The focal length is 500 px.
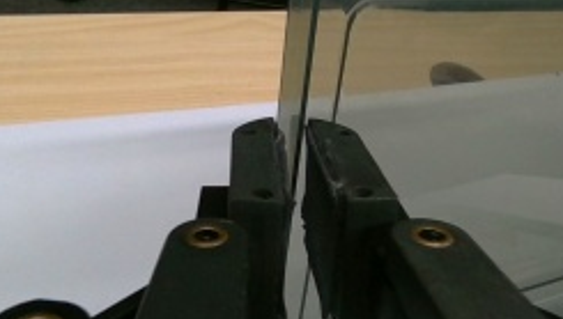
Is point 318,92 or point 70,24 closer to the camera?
point 318,92

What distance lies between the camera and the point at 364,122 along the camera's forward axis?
0.444 feet

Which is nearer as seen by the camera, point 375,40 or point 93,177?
point 375,40

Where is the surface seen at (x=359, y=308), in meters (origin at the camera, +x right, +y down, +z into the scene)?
(0.013, 0.025, 0.084)

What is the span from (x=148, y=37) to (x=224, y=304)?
0.275m

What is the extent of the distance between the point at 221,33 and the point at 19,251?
193 mm

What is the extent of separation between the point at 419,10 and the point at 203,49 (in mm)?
214

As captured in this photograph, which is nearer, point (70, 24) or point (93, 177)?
point (93, 177)

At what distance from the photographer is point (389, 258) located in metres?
0.075

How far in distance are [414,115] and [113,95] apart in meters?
0.186

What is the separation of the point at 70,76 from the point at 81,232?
0.110 meters

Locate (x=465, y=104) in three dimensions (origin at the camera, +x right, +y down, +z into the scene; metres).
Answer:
(0.054, -0.016, 0.151)

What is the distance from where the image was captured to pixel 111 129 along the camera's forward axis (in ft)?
0.772

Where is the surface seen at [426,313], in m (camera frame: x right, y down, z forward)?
(0.018, 0.019, 0.062)

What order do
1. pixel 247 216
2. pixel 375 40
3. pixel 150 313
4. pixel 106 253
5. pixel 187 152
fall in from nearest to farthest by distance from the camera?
pixel 150 313 < pixel 247 216 < pixel 375 40 < pixel 106 253 < pixel 187 152

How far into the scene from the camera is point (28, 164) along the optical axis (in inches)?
8.37

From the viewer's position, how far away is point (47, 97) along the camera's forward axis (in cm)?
26.0

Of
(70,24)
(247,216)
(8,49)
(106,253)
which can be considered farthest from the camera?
(70,24)

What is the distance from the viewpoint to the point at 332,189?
0.087 metres

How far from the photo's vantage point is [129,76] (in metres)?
0.284

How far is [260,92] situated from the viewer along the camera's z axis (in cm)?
30.5

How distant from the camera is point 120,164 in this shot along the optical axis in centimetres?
22.5

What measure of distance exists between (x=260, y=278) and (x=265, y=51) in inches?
10.27
